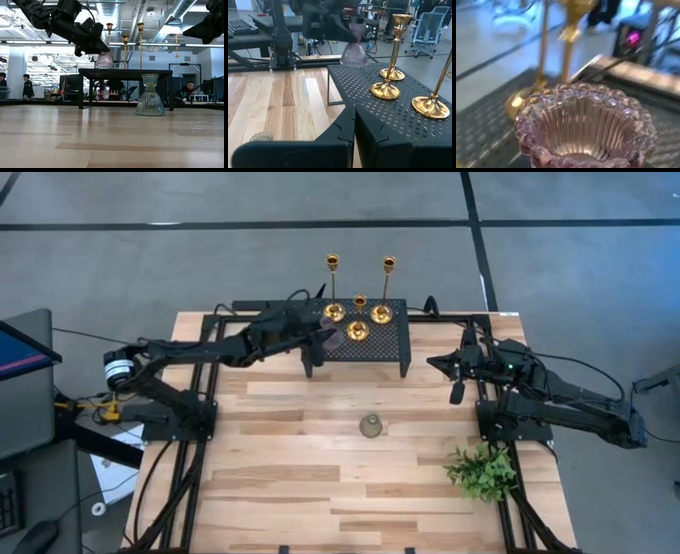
The distance from the camera to point (679, 156) is 10.4 inches.
The distance from the camera to point (499, 2) is 154.3 inches.
The distance from the camera to point (514, 30) is 140.0 inches.
